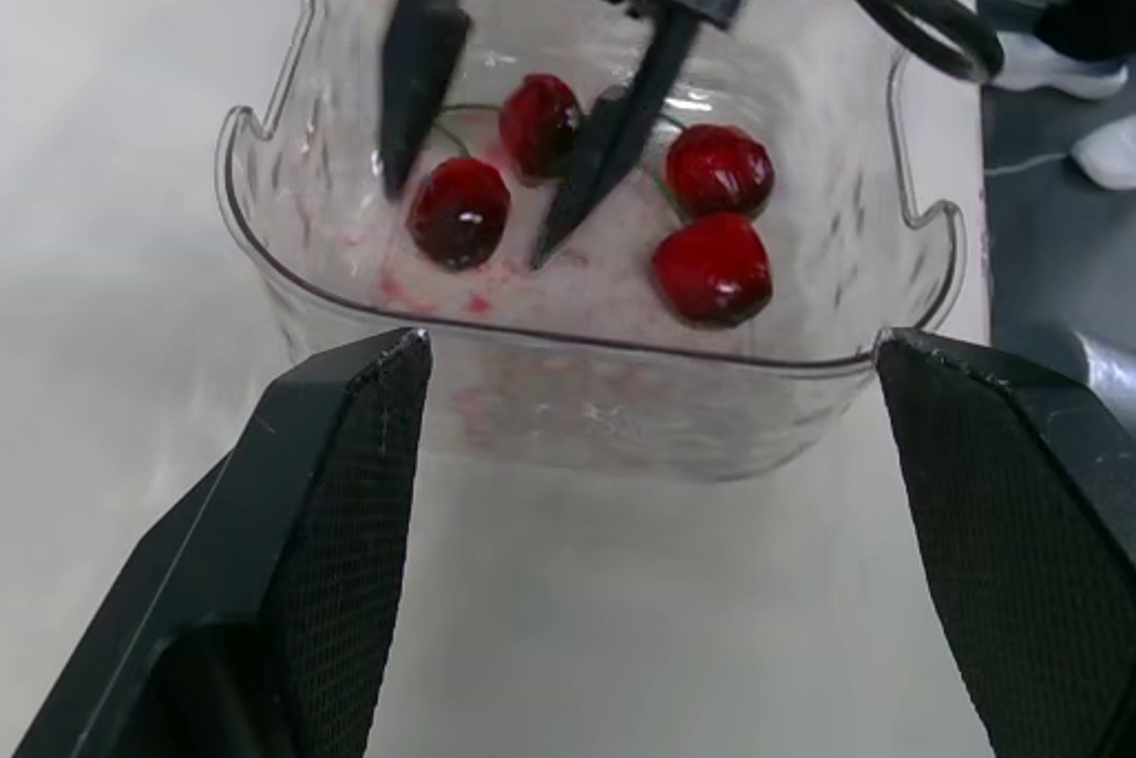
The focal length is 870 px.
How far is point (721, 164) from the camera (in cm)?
25.1
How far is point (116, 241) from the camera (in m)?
0.228
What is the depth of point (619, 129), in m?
0.211
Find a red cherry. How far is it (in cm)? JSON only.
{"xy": [712, 279], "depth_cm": 23.1}
